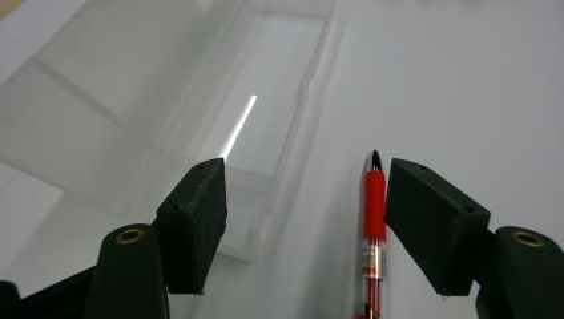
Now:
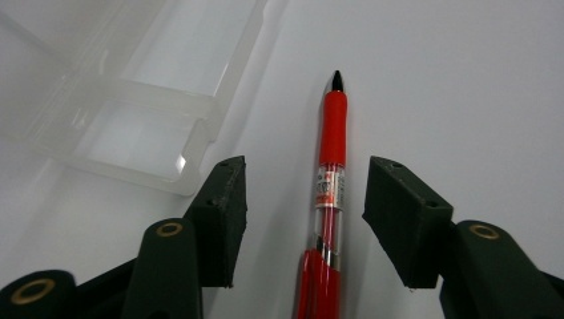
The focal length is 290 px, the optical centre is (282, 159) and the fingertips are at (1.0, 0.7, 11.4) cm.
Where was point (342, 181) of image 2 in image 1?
[384, 254]
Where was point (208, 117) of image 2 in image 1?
[267, 191]
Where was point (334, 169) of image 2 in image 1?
[377, 243]
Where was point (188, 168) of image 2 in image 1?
[253, 238]
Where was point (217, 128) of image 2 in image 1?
[273, 200]
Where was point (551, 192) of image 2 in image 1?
out of view
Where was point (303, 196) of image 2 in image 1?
[350, 268]
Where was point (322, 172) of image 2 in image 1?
[366, 245]
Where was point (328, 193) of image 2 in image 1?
[373, 265]
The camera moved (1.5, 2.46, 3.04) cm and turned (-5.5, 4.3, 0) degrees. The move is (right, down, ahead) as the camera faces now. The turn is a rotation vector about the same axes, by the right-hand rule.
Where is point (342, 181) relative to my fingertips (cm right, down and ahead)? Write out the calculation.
Match in image 1: (384, 254)
Lens distortion: small
Corrected for the turn = (384, 254) rotated by (5.5, -4.3, 0) degrees = (358, 222)
Disparity in y = 222 - 181 = 41 px
Pixels from centre = 222 - 159 = 63 px
Depth = (focal length · move down - pixels from centre · move ahead) / disparity = (290 · 2.46 - 63 · 3.04) / 41 = (713.4 - 191.52) / 41 = 521.88 / 41 = 12.7 cm
Right of the camera = (x - centre x) · depth / focal length = (342 - 282) · 12.7 / 290 = 2.6 cm
Down from the camera = (y - centre y) · depth / focal length = (181 - 159) · 12.7 / 290 = 1.0 cm
From the fingertips = (right, down, depth) - fingertips = (2.6, 1.0, 12.7) - (1.0, 0.7, 11.4) = (1.6, 0.3, 1.3) cm
Between the fingers? maybe
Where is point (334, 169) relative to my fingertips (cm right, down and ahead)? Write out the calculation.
Match in image 1: (377, 243)
Lens distortion: small
Corrected for the turn = (377, 243) rotated by (5.5, -4.3, 0) degrees = (352, 212)
Disparity in y = 212 - 169 = 43 px
Pixels from centre = 212 - 159 = 53 px
Depth = (focal length · move down - pixels from centre · move ahead) / disparity = (290 · 2.46 - 53 · 3.04) / 43 = (713.4 - 161.12) / 43 = 552.28 / 43 = 12.8 cm
Right of the camera = (x - centre x) · depth / focal length = (334 - 282) · 12.8 / 290 = 2.3 cm
Down from the camera = (y - centre y) · depth / focal length = (169 - 159) · 12.8 / 290 = 0.4 cm
From the fingertips = (right, down, depth) - fingertips = (2.3, 0.4, 12.8) - (1.0, 0.7, 11.4) = (1.3, -0.3, 1.4) cm
Between the fingers? maybe
